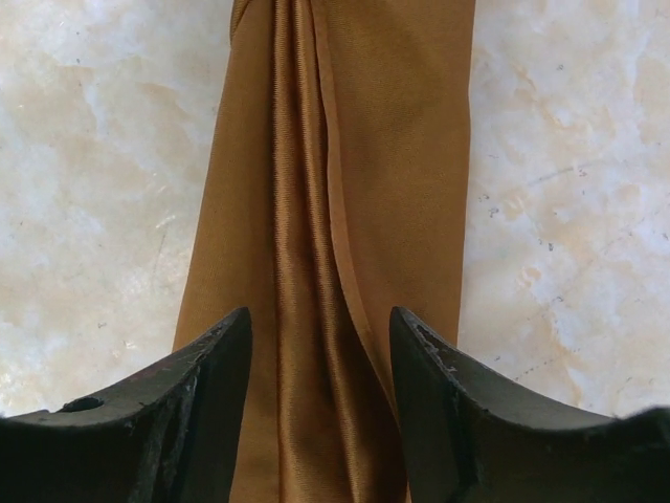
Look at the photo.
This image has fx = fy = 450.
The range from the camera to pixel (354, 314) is 0.156 m.
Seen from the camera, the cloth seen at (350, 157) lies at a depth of 0.163 m.
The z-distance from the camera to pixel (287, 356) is 0.159 m.
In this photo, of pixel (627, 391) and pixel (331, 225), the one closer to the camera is pixel (331, 225).
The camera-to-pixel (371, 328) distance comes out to 0.160 m.
